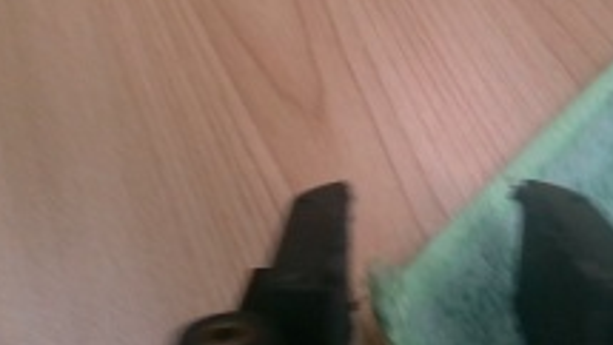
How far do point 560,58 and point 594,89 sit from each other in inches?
0.42

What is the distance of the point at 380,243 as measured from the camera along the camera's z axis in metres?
0.123

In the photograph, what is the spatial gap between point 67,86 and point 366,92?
0.071m

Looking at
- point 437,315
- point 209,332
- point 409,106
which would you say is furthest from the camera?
point 409,106

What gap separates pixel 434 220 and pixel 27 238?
86 millimetres

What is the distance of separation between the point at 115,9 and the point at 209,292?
0.079 metres

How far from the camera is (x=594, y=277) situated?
0.220ft

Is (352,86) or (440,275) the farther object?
(352,86)

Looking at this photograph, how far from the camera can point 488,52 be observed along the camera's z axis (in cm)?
13.9

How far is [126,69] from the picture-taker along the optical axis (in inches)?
6.06

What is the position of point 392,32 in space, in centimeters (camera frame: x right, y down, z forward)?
(2.0, -3.3, 14.5)

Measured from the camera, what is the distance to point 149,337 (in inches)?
4.89

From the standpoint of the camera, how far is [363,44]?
14.5cm

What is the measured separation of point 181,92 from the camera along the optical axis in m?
0.148

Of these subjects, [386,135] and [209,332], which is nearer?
[209,332]

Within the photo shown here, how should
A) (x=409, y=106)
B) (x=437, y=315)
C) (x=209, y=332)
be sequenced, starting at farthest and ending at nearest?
(x=409, y=106)
(x=437, y=315)
(x=209, y=332)

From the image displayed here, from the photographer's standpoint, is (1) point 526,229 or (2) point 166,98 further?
(2) point 166,98

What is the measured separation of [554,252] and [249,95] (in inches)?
3.37

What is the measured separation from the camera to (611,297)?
65 millimetres

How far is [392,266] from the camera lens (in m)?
0.121

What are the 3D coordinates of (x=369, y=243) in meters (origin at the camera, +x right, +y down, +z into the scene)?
(0.013, 0.014, 0.124)

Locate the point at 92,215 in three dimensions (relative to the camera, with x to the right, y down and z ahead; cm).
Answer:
(-4.5, 0.9, 13.8)
